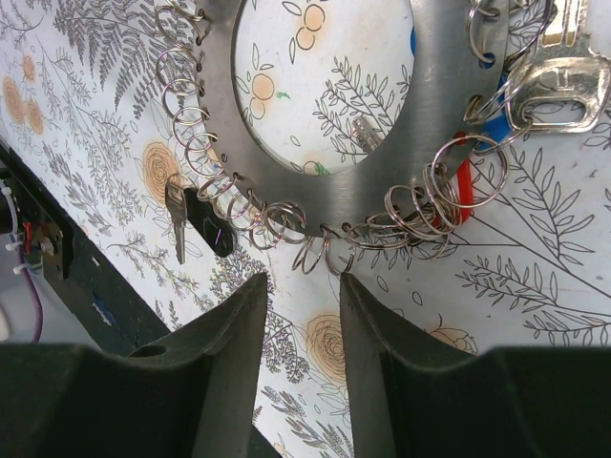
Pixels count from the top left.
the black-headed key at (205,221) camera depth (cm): 21.0
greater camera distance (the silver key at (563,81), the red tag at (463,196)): red tag
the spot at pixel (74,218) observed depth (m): 0.326
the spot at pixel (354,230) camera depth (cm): 15.6
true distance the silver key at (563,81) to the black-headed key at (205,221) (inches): 6.7
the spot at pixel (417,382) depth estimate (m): 0.046
